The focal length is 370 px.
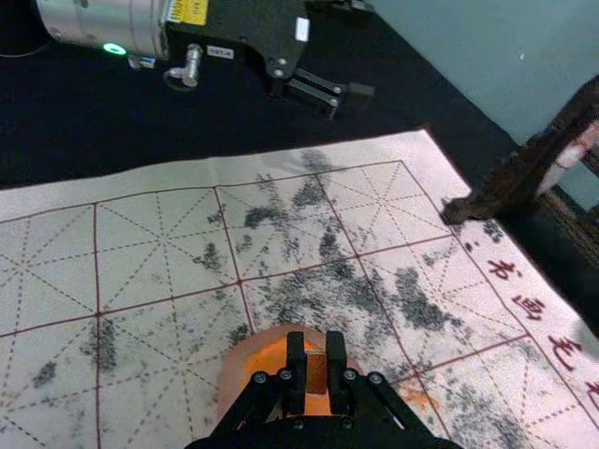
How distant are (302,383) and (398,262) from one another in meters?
0.187

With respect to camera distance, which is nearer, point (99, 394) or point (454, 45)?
point (99, 394)

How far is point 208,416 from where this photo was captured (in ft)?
0.717

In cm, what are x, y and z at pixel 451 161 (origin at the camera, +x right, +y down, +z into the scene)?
(16.5, -6.8, 39.3)

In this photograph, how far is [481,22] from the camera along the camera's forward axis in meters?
0.444

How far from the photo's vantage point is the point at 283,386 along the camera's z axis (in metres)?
0.132

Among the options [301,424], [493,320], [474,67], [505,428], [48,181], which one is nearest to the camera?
[301,424]

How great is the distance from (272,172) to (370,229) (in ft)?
0.349

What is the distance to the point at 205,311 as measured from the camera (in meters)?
0.259

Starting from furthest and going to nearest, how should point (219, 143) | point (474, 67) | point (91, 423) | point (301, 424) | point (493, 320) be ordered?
point (474, 67) → point (219, 143) → point (493, 320) → point (91, 423) → point (301, 424)

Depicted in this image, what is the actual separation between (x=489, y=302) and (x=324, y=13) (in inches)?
10.30

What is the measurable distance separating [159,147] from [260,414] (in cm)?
29.6

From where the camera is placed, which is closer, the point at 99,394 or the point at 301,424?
the point at 301,424

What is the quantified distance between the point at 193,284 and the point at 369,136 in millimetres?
250

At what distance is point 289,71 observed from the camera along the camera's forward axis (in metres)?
0.247

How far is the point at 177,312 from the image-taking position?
25.6 centimetres

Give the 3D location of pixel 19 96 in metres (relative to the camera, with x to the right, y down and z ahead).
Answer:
(-0.285, -0.131, 0.374)

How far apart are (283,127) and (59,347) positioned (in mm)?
280

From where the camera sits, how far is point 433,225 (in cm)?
33.3

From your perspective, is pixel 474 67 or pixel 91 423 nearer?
pixel 91 423

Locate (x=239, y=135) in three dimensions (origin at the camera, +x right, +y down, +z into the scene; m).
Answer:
(-0.060, -0.092, 0.379)

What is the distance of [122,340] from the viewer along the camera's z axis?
9.42 inches

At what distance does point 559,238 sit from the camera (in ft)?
1.108
